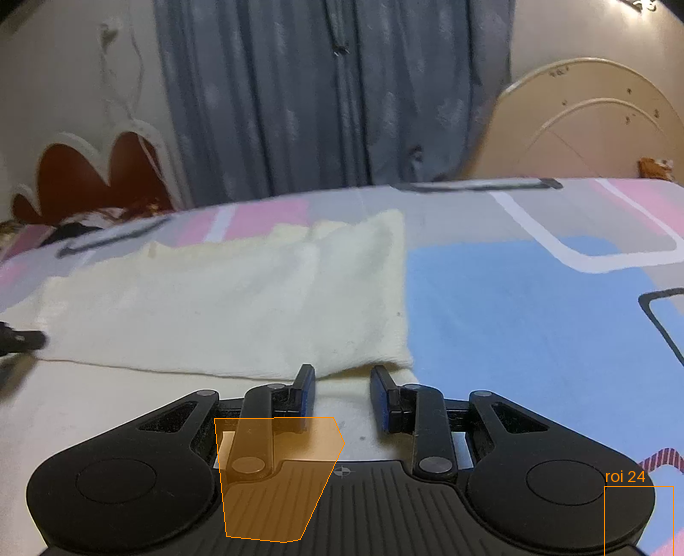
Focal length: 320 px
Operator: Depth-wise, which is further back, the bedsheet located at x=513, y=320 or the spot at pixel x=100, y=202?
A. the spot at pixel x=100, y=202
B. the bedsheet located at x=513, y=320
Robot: A. the spot at pixel x=100, y=202
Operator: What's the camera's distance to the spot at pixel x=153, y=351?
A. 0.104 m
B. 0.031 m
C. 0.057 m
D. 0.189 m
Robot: D. 0.189 m
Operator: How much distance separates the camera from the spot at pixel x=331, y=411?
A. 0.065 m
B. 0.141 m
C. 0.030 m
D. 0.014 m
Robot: B. 0.141 m
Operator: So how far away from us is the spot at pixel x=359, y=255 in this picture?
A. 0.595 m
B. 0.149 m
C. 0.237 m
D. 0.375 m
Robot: C. 0.237 m
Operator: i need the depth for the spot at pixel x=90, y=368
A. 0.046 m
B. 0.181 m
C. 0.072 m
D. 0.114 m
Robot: B. 0.181 m
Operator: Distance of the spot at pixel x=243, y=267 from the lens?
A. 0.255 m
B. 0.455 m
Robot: A. 0.255 m
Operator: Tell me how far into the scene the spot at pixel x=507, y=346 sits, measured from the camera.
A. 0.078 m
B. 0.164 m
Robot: B. 0.164 m
